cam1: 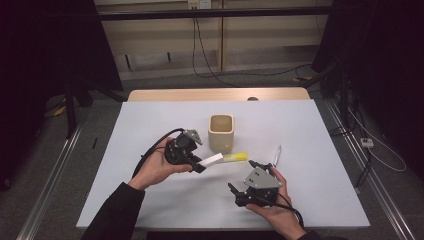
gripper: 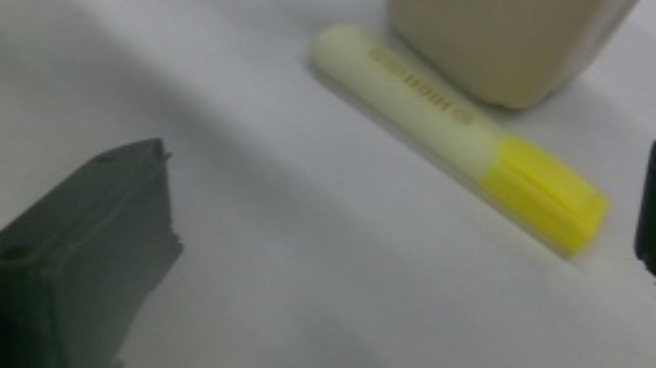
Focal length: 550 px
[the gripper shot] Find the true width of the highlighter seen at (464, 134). 2.5 cm
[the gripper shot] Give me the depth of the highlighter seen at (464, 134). 19.0 cm
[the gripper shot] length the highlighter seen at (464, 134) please 11.9 cm
